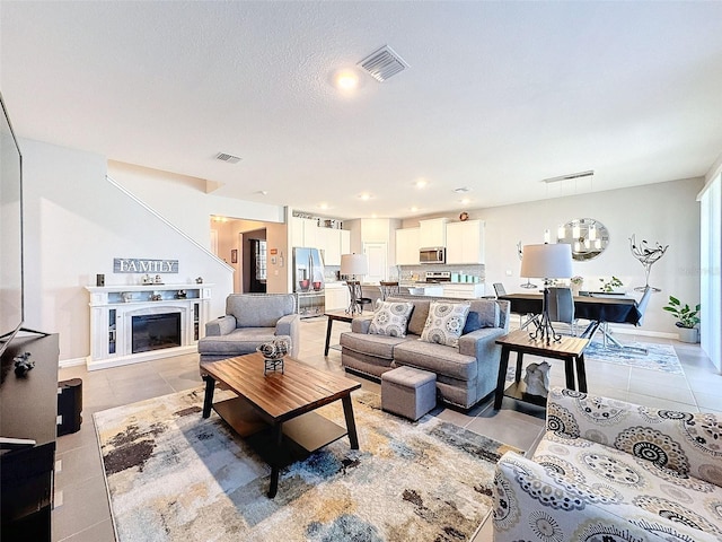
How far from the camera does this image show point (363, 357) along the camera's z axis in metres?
3.59

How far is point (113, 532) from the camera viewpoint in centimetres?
154

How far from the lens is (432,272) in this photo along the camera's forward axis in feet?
29.0

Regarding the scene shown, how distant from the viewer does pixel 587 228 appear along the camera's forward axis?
629 cm

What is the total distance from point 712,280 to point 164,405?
6.66 metres

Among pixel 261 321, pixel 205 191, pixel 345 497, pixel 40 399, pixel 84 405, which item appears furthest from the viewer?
pixel 205 191

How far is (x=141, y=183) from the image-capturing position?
5.21 meters

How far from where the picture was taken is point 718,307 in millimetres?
3906

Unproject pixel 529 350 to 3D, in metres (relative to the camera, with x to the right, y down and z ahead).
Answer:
(1.41, 0.67, 2.66)

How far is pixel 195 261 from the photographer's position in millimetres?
5031

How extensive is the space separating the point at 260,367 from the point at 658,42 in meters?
3.56

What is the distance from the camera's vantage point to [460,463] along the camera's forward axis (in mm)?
2047

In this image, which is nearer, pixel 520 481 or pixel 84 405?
pixel 520 481

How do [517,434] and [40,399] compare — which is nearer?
[40,399]

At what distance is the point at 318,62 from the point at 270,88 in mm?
542

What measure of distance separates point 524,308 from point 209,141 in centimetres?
513

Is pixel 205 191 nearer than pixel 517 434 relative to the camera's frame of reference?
No

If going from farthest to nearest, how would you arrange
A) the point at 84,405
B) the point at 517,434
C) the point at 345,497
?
the point at 84,405 → the point at 517,434 → the point at 345,497

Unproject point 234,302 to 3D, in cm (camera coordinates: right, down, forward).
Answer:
(-169, 41, 422)

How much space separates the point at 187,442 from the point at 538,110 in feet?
13.0

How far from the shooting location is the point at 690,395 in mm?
3125

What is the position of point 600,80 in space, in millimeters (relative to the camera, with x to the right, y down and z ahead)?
(1837, -1457, 2436)

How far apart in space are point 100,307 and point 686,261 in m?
8.91
